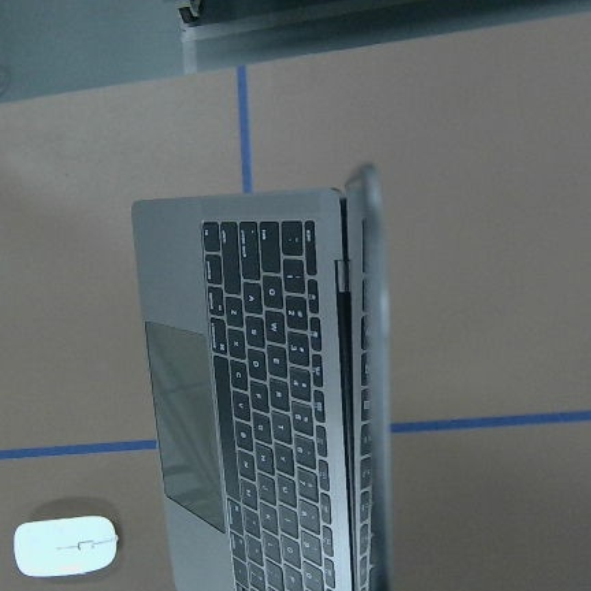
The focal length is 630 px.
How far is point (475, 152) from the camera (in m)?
0.558
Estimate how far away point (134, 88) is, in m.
0.611
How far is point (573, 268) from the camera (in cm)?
54.2
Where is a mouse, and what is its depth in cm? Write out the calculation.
Pixel: (66, 546)
Edges: (13, 551), (118, 543)
Size in pixels = √((118 - 13)² + (551 - 543)²) = 105 px
Actual size ≈ 9.8 cm
Depth = focal length · actual size / size in pixels = 630 · 9.8 / 105 = 58.8 cm
